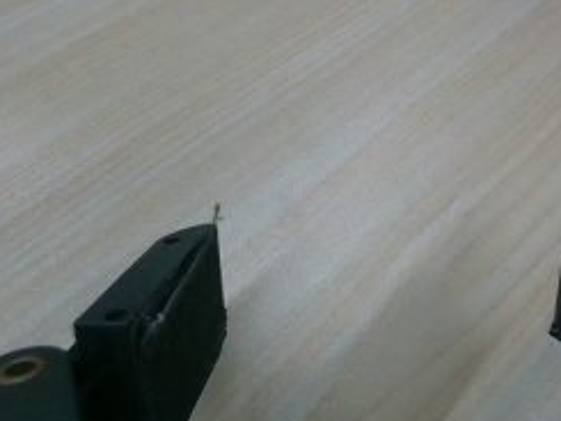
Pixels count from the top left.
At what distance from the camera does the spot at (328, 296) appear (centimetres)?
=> 12.0 centimetres
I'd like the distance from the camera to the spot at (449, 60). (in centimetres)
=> 15.6 centimetres
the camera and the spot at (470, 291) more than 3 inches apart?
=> yep
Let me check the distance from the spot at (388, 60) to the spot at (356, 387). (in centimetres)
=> 10.0 centimetres
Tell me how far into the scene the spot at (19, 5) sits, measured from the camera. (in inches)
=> 6.3 inches
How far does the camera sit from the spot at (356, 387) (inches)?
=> 4.4 inches
